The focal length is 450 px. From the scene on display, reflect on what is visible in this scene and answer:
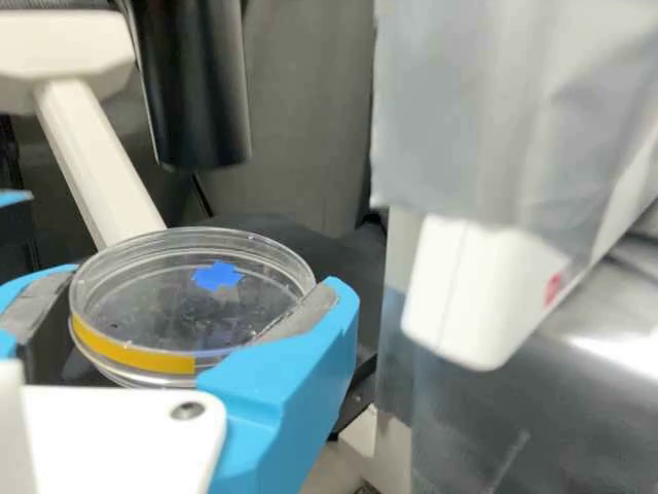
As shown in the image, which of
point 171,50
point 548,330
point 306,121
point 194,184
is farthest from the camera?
point 306,121

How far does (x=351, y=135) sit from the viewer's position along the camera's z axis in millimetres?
923

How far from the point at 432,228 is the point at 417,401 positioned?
0.06 metres

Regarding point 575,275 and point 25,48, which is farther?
point 25,48

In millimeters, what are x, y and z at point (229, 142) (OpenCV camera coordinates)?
(-47, -47, 204)

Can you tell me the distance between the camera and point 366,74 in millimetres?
874

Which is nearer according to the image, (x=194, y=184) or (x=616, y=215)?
(x=616, y=215)

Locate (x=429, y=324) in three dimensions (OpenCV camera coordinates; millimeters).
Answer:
(17, 14, 82)

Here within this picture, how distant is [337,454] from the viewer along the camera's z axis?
196 millimetres

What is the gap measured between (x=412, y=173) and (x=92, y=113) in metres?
0.33

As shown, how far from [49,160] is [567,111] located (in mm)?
826

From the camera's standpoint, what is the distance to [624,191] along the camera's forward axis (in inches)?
4.38

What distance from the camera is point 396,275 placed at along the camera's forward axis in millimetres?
128

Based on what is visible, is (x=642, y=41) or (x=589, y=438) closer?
(x=642, y=41)

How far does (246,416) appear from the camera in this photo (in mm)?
74

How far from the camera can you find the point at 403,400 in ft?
0.47

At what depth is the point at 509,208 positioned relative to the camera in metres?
0.07

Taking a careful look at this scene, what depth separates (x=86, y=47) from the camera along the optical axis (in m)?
0.34

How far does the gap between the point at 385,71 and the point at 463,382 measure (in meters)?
0.07

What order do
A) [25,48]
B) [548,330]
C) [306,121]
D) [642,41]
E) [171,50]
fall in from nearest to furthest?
[642,41], [548,330], [171,50], [25,48], [306,121]

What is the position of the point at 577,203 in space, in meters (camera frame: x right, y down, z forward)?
(0.044, -0.008, 0.082)
